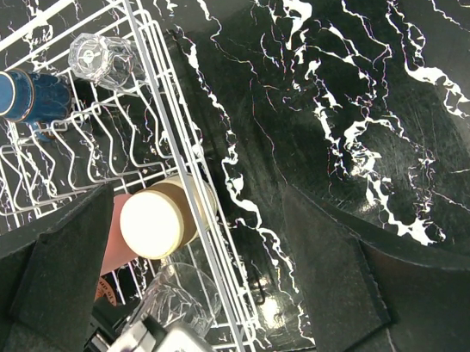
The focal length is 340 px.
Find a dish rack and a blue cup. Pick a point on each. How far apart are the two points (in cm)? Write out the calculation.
Dish rack: at (133, 137), depth ≈ 43.5 cm
Blue cup: at (32, 98), depth ≈ 38.5 cm
Gap across the image ≈ 11.6 cm
Depth gap = 43.5 − 38.5 = 5.0 cm
Straight-line distance = √(gap across the image² + depth gap²) = √(11.6² + 5.0²) = 12.6 cm
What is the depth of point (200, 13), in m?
0.392
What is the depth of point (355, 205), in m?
0.345
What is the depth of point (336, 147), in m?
0.348
